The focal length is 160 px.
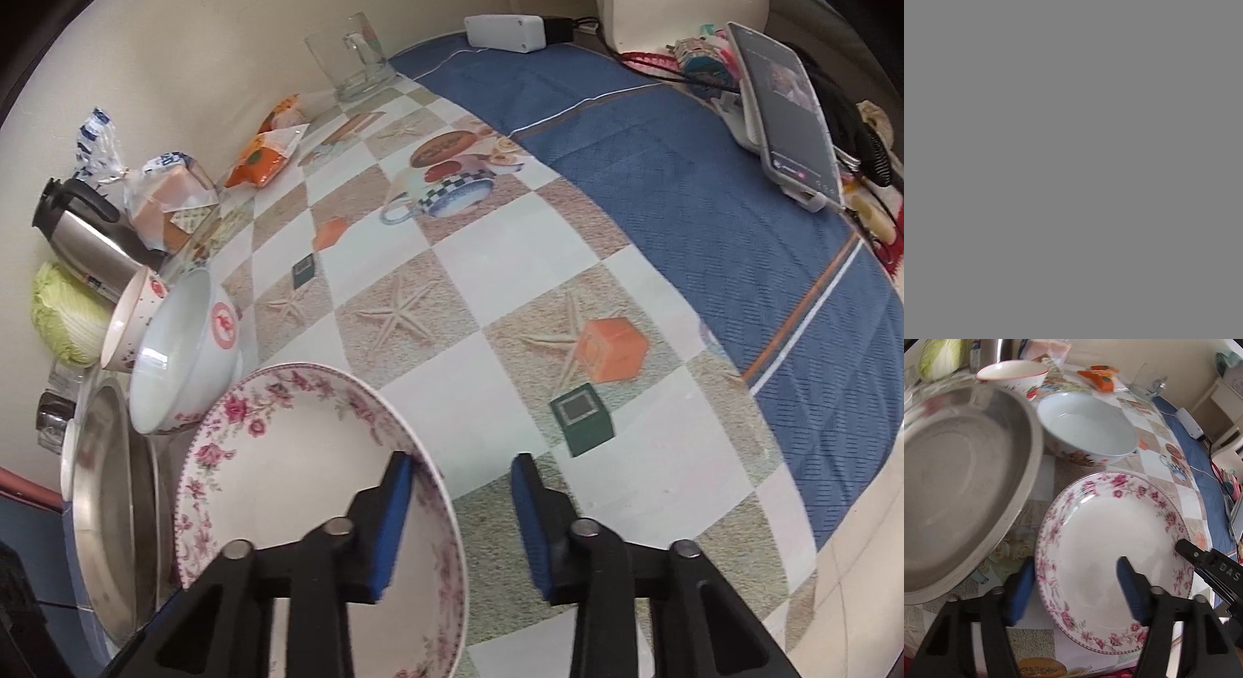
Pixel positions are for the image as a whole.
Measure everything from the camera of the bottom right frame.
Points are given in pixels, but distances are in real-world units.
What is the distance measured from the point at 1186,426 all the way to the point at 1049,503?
53.0 centimetres

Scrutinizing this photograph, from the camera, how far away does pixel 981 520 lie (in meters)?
0.107

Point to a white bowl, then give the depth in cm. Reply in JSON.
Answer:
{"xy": [1086, 425], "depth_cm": 19.2}

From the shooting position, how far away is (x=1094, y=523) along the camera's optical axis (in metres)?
0.157

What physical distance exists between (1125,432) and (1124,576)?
161 mm

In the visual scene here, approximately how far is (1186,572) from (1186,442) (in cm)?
37.2

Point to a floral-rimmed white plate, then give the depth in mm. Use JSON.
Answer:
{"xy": [1110, 550], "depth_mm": 151}

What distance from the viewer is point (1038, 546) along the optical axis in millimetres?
107

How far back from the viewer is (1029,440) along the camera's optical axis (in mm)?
113

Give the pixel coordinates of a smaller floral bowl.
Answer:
(1013, 371)

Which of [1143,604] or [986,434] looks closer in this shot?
[1143,604]

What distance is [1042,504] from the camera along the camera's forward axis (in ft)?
0.515

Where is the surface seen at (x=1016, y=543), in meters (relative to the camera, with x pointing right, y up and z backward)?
(-0.052, -0.031, -0.135)

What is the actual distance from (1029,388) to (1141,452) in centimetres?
20.2

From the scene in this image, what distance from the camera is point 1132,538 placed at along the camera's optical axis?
162 mm

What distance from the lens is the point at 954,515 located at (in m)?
0.102

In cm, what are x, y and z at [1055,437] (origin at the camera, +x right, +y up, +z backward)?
(-1.5, 5.9, -12.5)

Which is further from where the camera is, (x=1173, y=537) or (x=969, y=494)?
(x=1173, y=537)

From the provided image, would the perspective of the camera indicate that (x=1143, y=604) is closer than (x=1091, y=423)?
Yes

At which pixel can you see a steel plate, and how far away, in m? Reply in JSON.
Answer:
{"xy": [940, 487], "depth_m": 0.107}

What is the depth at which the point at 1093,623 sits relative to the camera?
0.115 m
